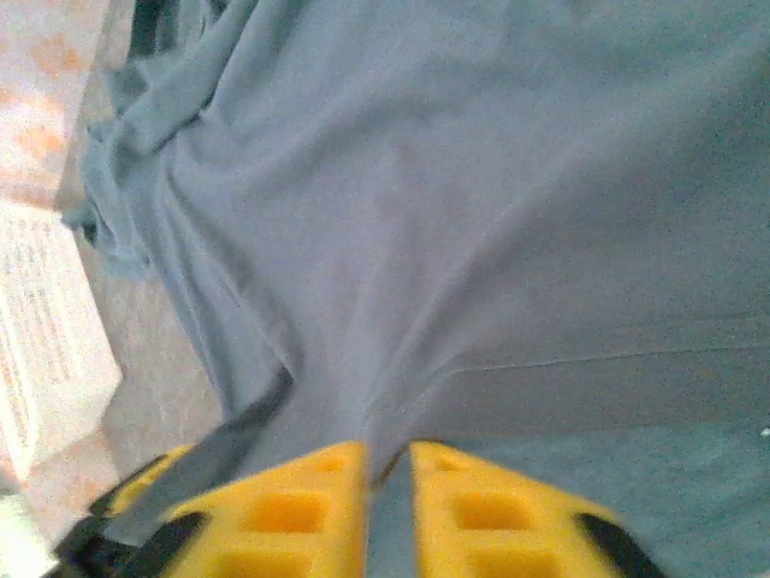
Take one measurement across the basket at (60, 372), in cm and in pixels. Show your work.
True size ~ 30.5 cm
Edge pixels: (60, 224), (60, 449)
Apparent size = 449 - 224 = 225 px
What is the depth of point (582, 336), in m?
0.201
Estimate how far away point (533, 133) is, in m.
0.207
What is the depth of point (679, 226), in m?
0.174
